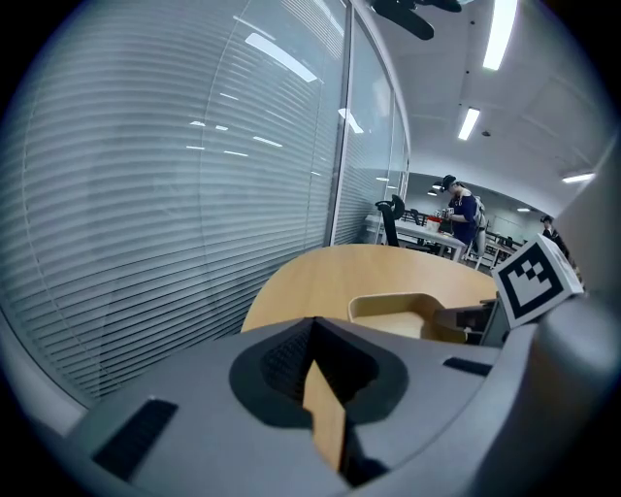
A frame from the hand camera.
Of the point at 371,222 and the point at 245,162, the one nearer the lens is the point at 245,162.
distance from the point at 246,205 to the point at 245,162 is roughly 10.4 cm
Along the optical axis, the point at 434,181 is offset behind the point at 216,269 by 373.9 cm.
From the lens, the point at 214,216 is about 28.7 cm away.
